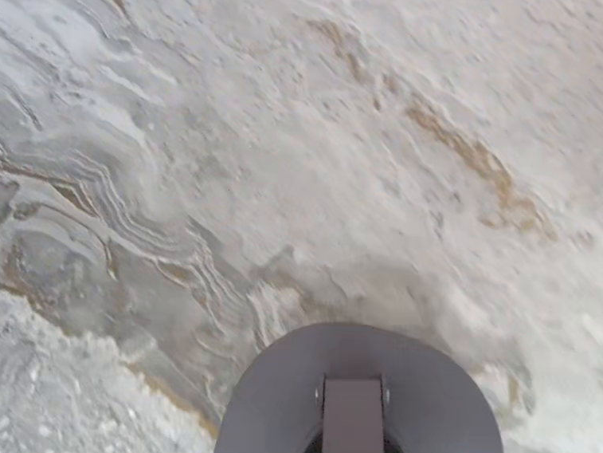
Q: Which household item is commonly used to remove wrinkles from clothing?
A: A clothes iron
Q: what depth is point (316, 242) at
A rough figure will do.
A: It's about 0.20 m away.
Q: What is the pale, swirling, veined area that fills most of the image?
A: A stone-like, marbled surface
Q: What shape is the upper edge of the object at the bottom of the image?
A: Rounded, like an arch
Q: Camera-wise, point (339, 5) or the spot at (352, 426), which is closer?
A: The spot at (352, 426) is the nearer one.
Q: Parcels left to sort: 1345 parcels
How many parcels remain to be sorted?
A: 1345 parcels
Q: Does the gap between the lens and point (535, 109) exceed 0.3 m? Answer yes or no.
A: no
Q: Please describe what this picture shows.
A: The picture shows a pale, marbled surface with grey and brown veins, with a dark grey rounded object at the bottom edge.
